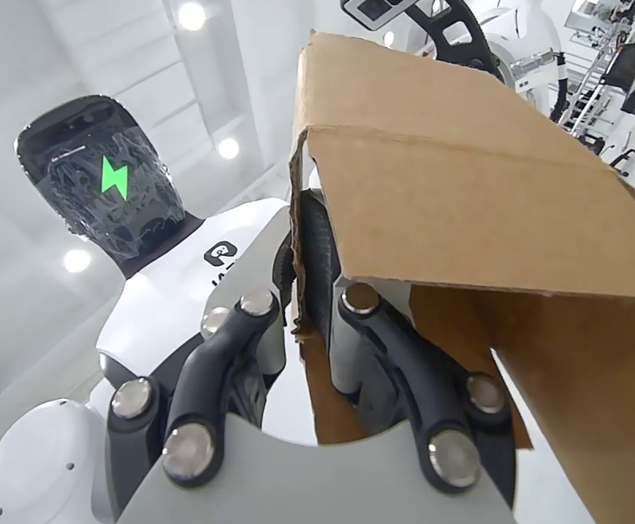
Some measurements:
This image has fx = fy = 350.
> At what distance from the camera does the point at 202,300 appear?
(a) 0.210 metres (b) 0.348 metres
(b) 0.348 metres
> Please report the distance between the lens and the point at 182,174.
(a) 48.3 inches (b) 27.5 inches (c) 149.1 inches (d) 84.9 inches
(c) 149.1 inches
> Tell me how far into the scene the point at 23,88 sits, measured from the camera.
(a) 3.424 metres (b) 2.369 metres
(b) 2.369 metres
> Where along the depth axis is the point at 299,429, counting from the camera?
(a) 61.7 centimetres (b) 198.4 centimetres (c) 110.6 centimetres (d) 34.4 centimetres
(d) 34.4 centimetres
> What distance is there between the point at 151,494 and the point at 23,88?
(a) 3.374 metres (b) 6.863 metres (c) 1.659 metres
(a) 3.374 metres
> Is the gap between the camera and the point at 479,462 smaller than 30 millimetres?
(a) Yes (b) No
(b) No
